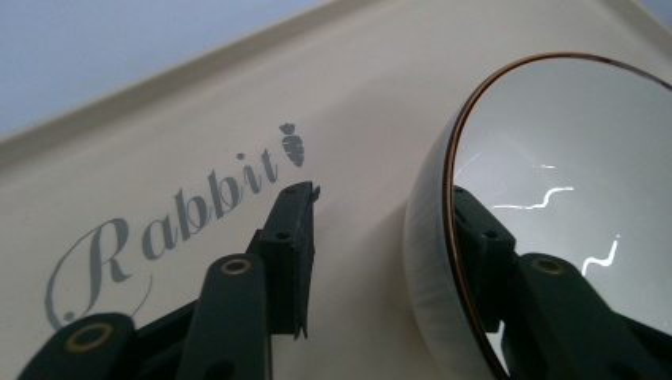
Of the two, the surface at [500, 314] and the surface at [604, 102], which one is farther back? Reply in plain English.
The surface at [604, 102] is further.
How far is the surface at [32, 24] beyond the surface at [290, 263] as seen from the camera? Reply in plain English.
Approximately 0.066 m.
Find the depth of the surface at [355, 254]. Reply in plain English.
Around 0.132 m.
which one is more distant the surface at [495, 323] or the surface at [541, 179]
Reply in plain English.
The surface at [541, 179] is further away.
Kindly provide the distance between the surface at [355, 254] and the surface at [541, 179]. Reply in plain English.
I get 0.082 m.
